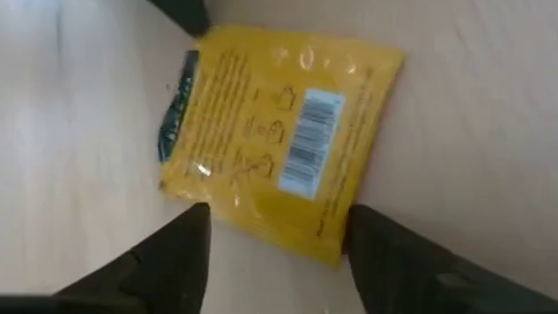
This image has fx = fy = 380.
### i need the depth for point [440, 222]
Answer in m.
0.098m

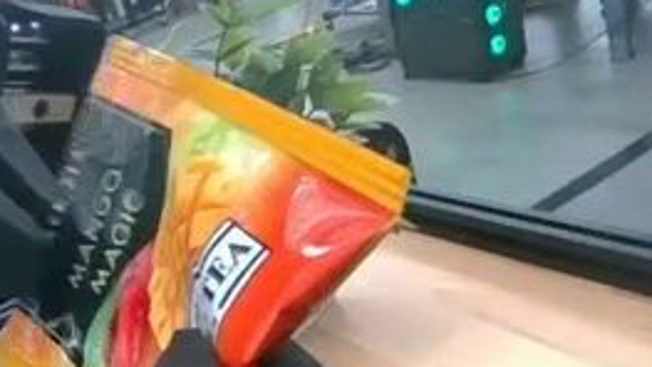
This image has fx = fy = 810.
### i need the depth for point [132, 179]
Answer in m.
0.130m

